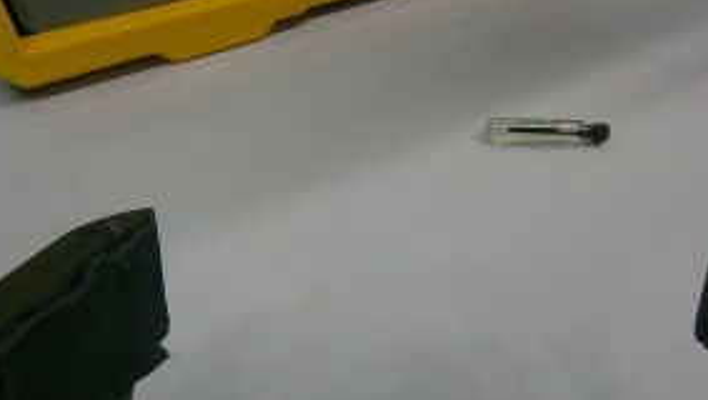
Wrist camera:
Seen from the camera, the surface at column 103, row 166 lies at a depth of twenty-two centimetres.
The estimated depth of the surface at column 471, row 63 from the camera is twenty-eight centimetres.
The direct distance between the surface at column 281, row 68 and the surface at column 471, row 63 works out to ten centimetres.
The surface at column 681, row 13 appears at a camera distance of thirty-three centimetres.
